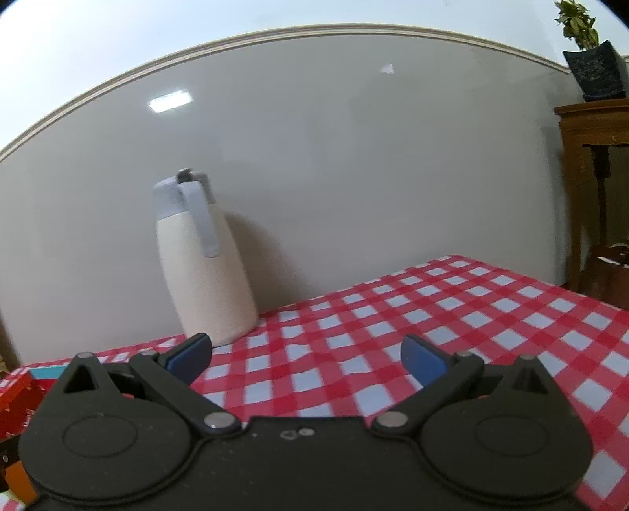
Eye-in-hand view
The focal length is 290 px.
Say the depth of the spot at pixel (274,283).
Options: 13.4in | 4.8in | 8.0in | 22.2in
22.2in

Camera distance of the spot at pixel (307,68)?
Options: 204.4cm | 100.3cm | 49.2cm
49.2cm

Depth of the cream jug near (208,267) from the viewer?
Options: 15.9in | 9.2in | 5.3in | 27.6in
15.9in

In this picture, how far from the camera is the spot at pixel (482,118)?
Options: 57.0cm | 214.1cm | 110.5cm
57.0cm

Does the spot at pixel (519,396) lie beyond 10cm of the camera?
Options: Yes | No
No

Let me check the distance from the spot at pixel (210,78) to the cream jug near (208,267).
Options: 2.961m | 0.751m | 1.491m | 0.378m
0.378m

